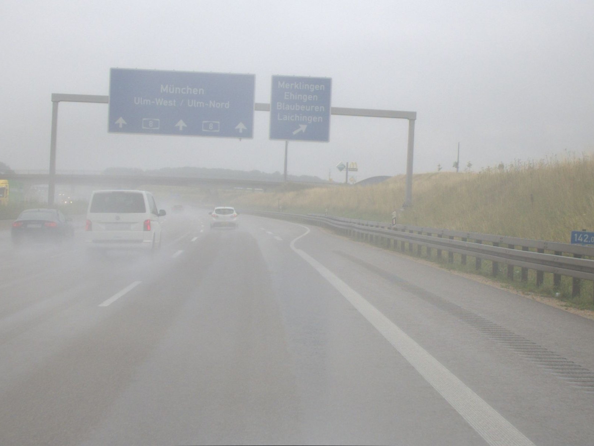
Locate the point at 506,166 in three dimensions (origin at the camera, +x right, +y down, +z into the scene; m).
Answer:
(4.17, -1.12, 25.39)

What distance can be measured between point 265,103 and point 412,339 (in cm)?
6565

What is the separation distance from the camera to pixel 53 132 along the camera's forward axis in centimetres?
7897

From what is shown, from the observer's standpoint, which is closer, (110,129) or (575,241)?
(575,241)

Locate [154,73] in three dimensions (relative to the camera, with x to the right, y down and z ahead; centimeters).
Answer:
(-896, -935, 7972)

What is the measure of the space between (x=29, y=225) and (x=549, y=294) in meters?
23.9

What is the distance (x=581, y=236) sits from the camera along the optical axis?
24958mm

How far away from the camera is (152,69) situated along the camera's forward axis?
79.4 metres

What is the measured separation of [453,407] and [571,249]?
52.2 ft

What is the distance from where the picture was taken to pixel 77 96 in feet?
260

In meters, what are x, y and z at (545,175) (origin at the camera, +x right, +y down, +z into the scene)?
(4.91, -0.93, 25.22)

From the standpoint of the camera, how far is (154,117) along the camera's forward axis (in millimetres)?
79739

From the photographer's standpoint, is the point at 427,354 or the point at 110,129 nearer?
the point at 427,354

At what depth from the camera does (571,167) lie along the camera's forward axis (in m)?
25.2

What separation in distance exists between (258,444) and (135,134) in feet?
237

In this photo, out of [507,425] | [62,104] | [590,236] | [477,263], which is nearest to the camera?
[507,425]

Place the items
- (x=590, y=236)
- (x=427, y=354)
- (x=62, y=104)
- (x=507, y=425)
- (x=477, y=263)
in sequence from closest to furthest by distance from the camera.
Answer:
(x=507, y=425) < (x=427, y=354) < (x=590, y=236) < (x=477, y=263) < (x=62, y=104)

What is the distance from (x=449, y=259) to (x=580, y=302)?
15.9 metres

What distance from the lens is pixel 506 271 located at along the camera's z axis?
28149 millimetres

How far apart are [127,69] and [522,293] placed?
194ft

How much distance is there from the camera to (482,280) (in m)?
26.9

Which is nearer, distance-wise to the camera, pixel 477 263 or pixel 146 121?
pixel 477 263

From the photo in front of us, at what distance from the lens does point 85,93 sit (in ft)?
258
